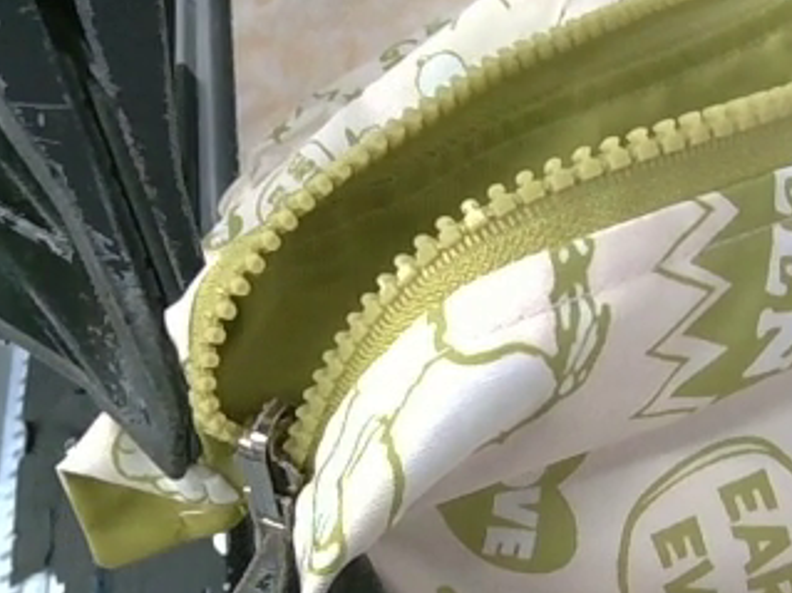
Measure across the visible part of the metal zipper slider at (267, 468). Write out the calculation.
True size ≈ 1.7 cm
Edge pixels: (261, 409), (275, 530)
Size in the image = √((275 − 261)² + (530 − 409)²) = 122 px
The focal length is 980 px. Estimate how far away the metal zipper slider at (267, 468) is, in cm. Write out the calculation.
Depth = focal length × true size / size in the image = 980 × 1.7 / 122 = 13.7 cm
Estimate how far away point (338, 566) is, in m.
0.114
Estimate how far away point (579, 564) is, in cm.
14.7
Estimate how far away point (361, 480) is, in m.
0.113
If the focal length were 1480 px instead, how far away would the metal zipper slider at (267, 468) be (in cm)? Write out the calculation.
Depth = focal length × true size / size in the image = 1480 × 1.7 / 122 = 20.6 cm
